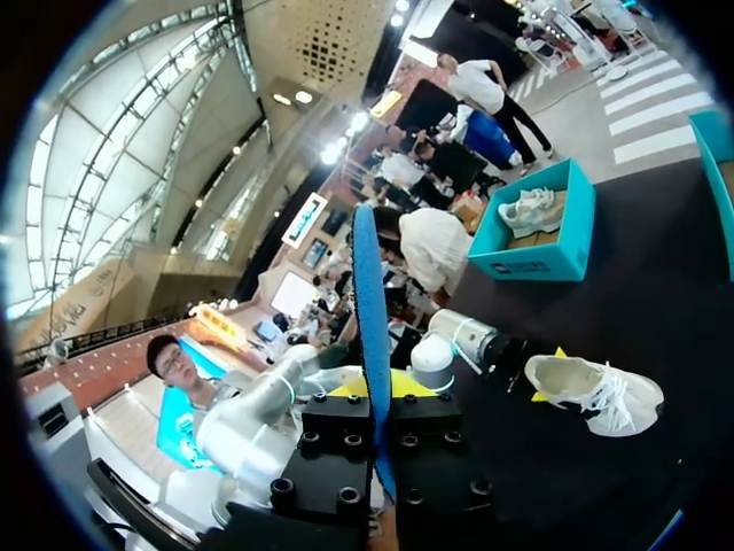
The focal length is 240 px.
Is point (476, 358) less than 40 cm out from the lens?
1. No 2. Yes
1. No
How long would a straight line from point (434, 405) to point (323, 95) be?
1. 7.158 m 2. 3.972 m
1. 7.158 m
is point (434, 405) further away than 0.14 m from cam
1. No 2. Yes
1. No
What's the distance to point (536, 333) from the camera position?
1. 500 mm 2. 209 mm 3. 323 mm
1. 500 mm
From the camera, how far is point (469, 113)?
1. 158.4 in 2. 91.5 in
2. 91.5 in
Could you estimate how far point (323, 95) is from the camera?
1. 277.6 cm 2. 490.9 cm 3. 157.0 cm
2. 490.9 cm
